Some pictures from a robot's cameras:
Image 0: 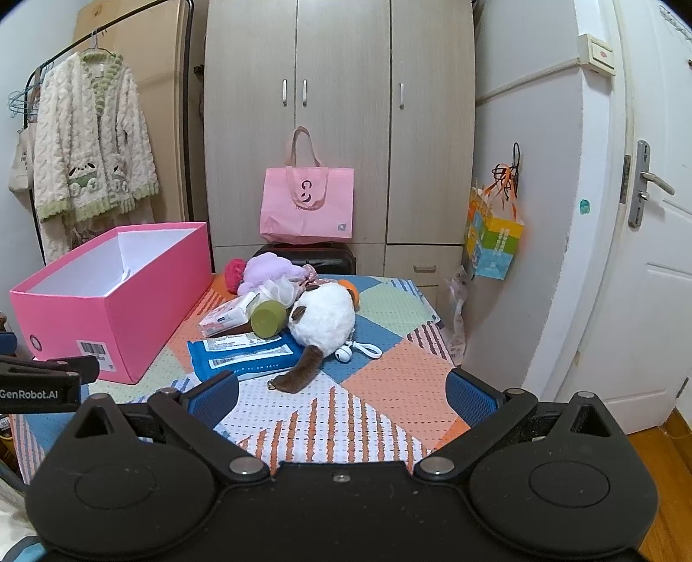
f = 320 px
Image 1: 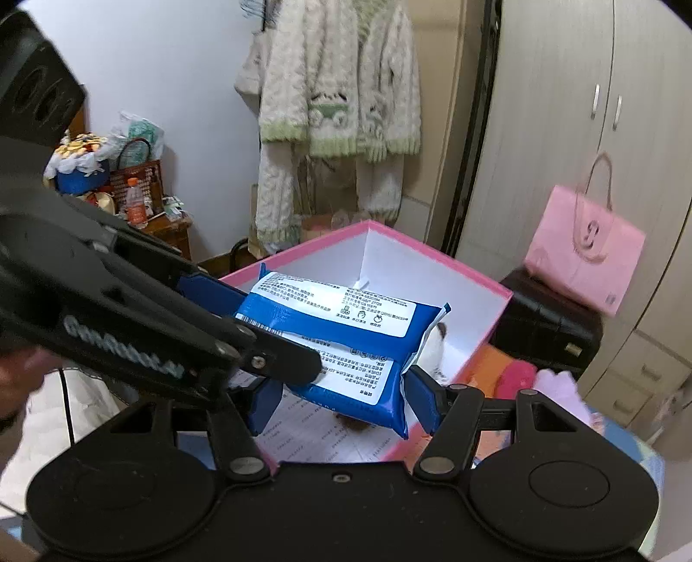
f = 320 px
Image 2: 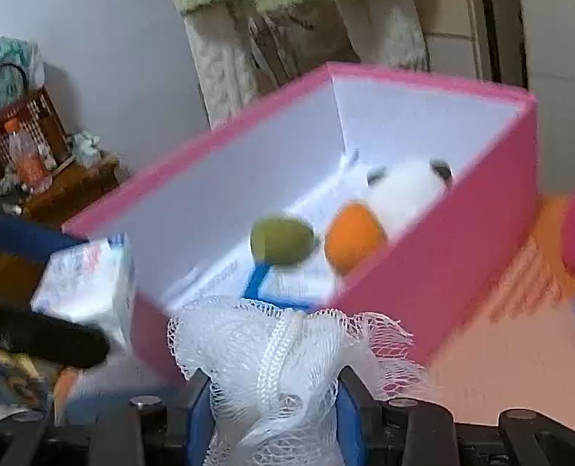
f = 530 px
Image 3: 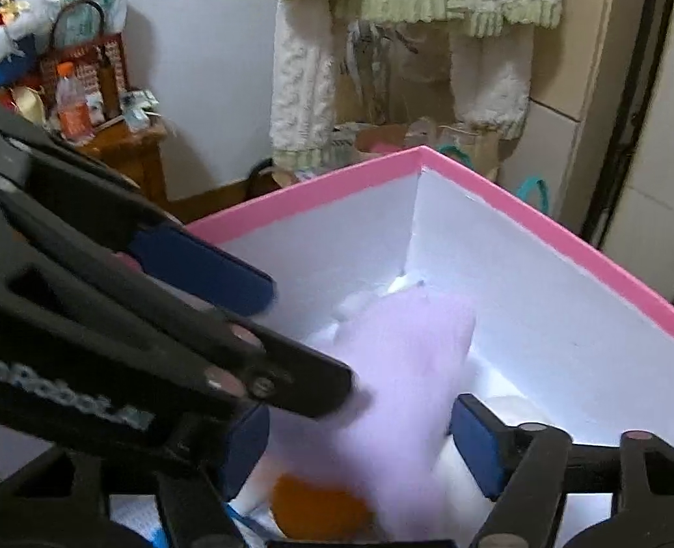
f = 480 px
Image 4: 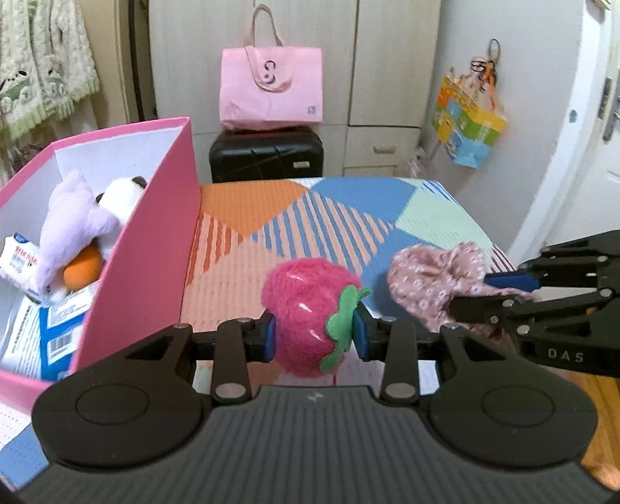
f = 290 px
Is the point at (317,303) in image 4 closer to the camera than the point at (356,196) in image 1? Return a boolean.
true
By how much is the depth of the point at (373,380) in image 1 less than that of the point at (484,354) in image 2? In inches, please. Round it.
7 inches
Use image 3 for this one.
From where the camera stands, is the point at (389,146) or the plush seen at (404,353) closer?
the plush seen at (404,353)
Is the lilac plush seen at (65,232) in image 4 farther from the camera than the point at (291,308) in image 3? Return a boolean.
false
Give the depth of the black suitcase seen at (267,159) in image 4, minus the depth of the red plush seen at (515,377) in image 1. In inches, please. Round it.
20 inches
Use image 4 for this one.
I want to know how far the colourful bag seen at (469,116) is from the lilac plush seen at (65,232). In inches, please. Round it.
36 inches
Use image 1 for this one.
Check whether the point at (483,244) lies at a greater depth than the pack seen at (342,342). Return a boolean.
true
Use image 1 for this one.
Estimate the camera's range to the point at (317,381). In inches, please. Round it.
6 inches
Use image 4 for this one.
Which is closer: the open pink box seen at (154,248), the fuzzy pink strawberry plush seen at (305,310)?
the fuzzy pink strawberry plush
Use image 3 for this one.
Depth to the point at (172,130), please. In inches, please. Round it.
52 inches
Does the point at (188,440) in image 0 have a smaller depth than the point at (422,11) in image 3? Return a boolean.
true
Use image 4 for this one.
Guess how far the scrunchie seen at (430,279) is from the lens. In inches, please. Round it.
7 inches
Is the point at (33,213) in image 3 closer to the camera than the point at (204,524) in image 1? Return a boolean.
false
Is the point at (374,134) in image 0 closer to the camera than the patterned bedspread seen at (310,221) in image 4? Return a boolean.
false
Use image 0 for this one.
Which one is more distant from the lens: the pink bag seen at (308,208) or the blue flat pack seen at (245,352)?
the pink bag
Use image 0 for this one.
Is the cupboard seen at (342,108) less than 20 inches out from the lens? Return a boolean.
false
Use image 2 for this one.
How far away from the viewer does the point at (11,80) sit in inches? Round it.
47 inches
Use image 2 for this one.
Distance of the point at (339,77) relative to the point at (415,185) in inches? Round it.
7 inches
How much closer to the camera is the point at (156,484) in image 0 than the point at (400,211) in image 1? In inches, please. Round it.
50 inches
